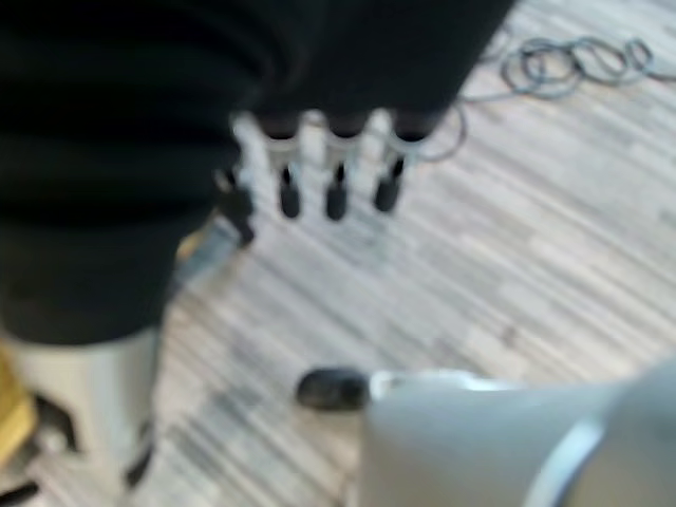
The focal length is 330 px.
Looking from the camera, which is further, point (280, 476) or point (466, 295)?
point (466, 295)

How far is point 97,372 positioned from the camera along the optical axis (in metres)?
0.161

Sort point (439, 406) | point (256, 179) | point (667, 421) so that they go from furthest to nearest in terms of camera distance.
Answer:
point (256, 179), point (439, 406), point (667, 421)

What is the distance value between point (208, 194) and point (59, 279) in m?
0.065

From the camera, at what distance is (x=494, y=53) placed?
0.829 m

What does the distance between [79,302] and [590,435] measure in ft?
0.666

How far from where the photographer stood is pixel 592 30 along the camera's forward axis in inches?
33.54

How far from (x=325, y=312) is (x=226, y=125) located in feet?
1.678

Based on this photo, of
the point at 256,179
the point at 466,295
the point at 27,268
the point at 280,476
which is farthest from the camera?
the point at 256,179

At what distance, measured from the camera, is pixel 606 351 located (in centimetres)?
58.9

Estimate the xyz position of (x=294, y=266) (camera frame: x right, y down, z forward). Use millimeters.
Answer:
(-55, -6, 649)

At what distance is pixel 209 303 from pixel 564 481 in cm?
59.1

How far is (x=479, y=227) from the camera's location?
0.672 meters

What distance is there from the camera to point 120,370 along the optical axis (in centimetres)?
16.5

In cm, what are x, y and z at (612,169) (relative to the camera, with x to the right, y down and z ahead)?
(62.3, -21.6, 71.7)

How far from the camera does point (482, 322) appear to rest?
60.7 cm

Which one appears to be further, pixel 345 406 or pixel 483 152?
pixel 483 152

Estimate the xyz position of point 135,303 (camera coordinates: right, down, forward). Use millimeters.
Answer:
(-82, 15, 146)

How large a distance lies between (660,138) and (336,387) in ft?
2.974

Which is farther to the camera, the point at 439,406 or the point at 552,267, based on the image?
the point at 552,267

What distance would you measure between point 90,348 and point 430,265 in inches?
23.11

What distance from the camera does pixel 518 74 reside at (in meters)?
0.806

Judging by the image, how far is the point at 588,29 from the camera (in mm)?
852
